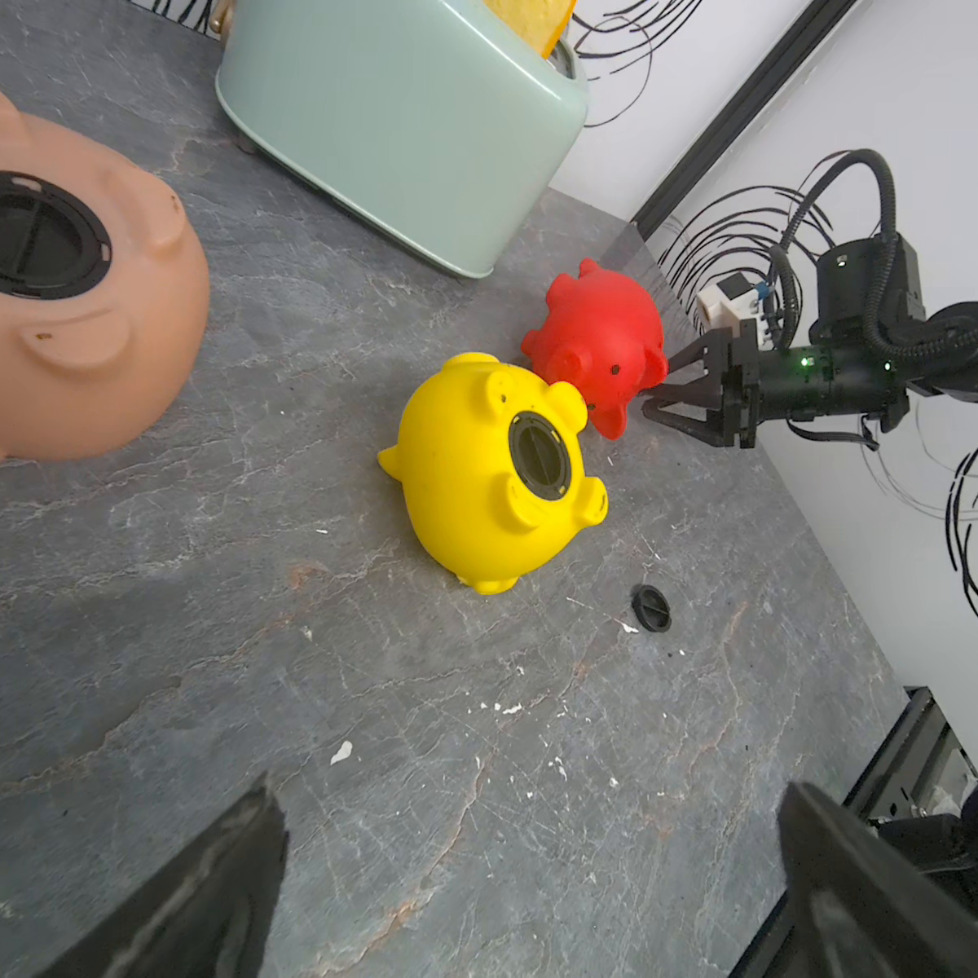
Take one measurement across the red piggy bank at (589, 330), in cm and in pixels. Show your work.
Actual span: about 11.6 cm
Opposite edges: (547, 291), (650, 387)
Span in the image = sqrt((650 - 547)^2 + (387 - 291)^2) = 141 px
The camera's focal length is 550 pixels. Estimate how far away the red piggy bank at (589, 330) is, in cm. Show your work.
Distance = focal length * actual span / span in the image = 550 * 11.6 / 141 = 45.2 cm
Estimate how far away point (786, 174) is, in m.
0.742
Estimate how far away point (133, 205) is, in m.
0.194
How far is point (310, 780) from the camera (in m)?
0.235
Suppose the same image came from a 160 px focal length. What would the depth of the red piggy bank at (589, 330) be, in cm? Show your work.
Distance = focal length * actual span / span in the image = 160 * 11.6 / 141 = 13.2 cm
